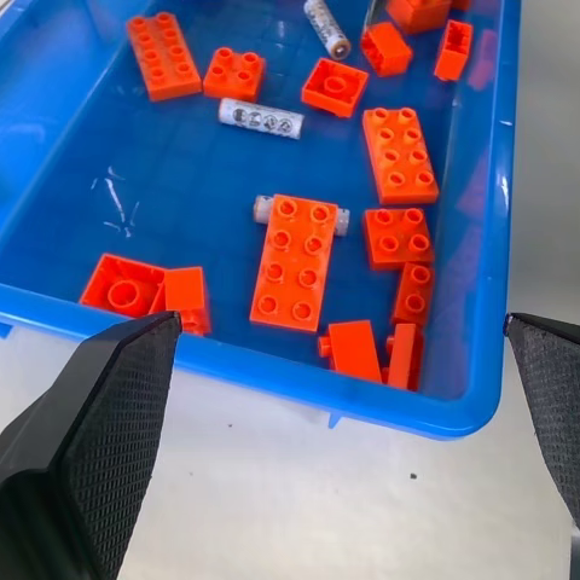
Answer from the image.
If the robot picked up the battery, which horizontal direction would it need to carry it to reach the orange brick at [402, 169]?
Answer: right
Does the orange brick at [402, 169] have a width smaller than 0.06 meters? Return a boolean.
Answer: True
